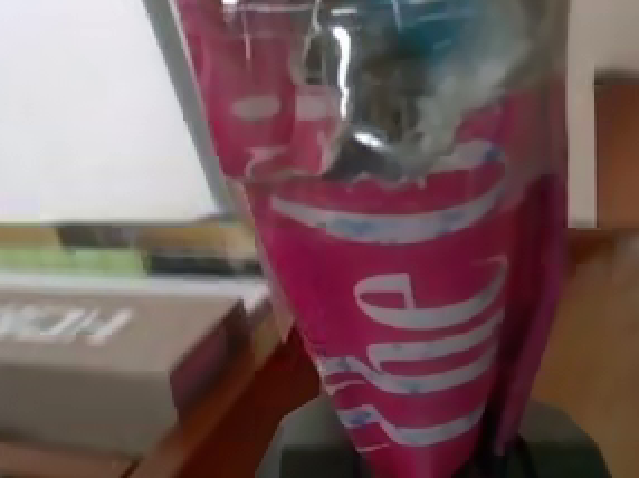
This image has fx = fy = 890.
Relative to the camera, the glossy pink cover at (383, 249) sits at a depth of 5.9 centimeters.
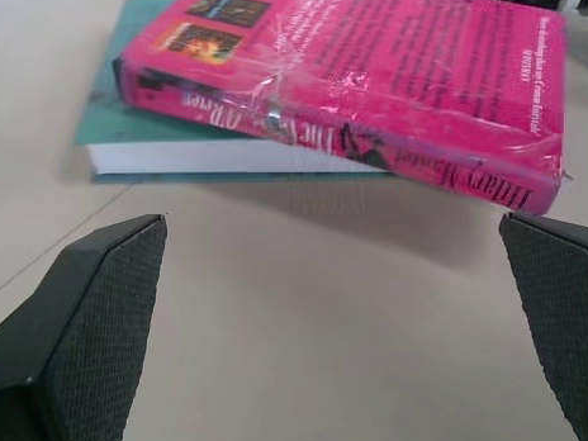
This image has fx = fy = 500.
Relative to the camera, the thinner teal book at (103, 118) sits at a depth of 27.6 centimeters.
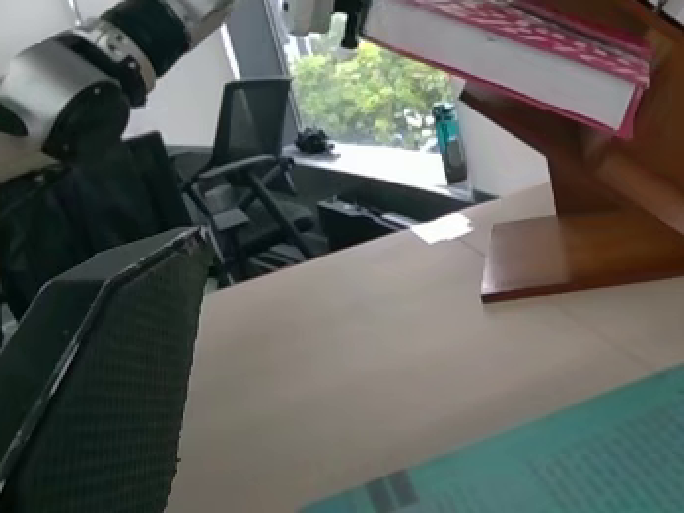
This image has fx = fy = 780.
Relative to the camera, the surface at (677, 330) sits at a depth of 50.8 centimeters.
